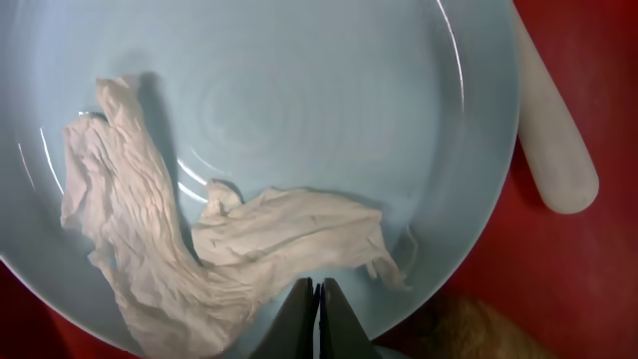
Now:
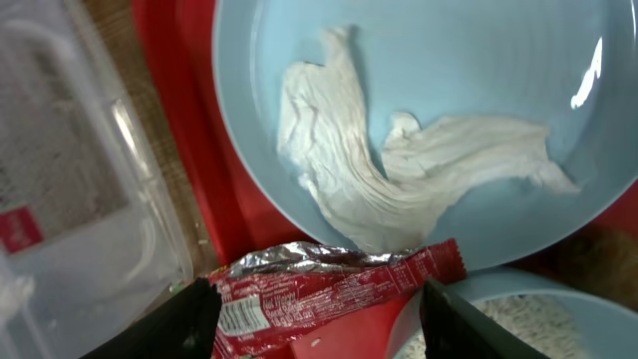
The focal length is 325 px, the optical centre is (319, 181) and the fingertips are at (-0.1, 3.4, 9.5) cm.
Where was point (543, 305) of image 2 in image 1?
out of view
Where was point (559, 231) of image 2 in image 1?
[401, 314]
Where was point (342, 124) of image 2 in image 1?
[139, 194]
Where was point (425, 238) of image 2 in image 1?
[232, 341]
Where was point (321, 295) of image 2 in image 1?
out of view
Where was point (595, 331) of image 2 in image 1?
out of view
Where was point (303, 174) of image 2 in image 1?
[94, 253]
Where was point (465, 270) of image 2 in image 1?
out of view
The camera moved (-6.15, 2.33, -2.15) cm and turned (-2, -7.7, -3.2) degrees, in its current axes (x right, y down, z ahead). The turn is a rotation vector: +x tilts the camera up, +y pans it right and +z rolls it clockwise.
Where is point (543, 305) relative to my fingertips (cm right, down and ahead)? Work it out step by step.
In image 1: out of view, so can't triangulate
Depth ≈ 13.4 cm
Right of the camera ≈ 9.4 cm
Down from the camera ≈ 5.2 cm
Offset = (right, down, depth) - fingertips = (9.4, 5.2, 13.4) - (-0.1, 3.4, 9.5) = (9.5, 1.8, 3.9) cm
If I closed now, would that point be between the fingertips? no
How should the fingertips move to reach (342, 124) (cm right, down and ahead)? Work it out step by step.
In image 1: (139, 194)
Lens distortion: small
With the camera's turn undone = (139, 194) rotated by (2, 7.7, 3.2) degrees = (192, 174)
Shift in x = 192 - 342 = -150 px
Pixels from centre = 192 - 319 = -127 px
Depth = (focal length · move right - pixels from centre · move ahead) / shift = (325 · (-6.15) - (-127) · (-2.15)) / (-150) = (-1998.75 - 273.05) / (-150) = -2271.8 / (-150) = 15.1 cm
Right of the camera = (x - centre x) · depth / focal length = (342 - 319) · 15.1 / 325 = 1.1 cm
Down from the camera = (y - centre y) · depth / focal length = (124 - 181) · 15.1 / 325 = -2.6 cm
Offset = (right, down, depth) - fingertips = (1.1, -2.6, 15.1) - (-0.1, 3.4, 9.5) = (1.2, -6.0, 5.6) cm
If I closed now, would that point be between the fingertips? no
